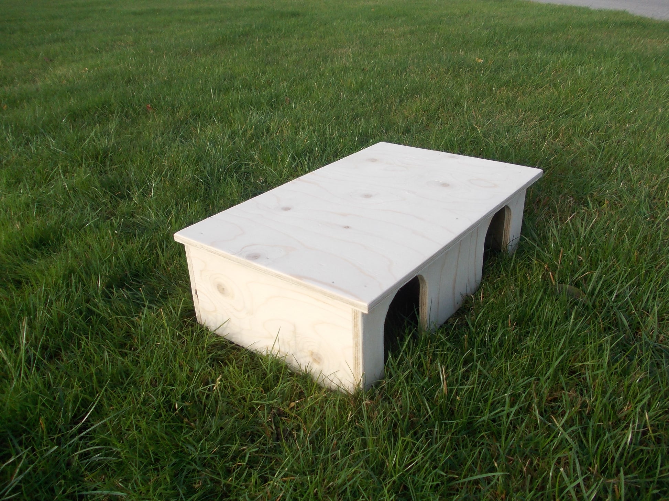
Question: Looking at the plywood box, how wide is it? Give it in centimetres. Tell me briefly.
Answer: Approximately 33.5 cm.

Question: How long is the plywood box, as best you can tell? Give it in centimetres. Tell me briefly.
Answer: My estimate is 58.0 cm.

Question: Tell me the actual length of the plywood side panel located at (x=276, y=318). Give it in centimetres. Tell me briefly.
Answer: Best guess, 31.5 cm.

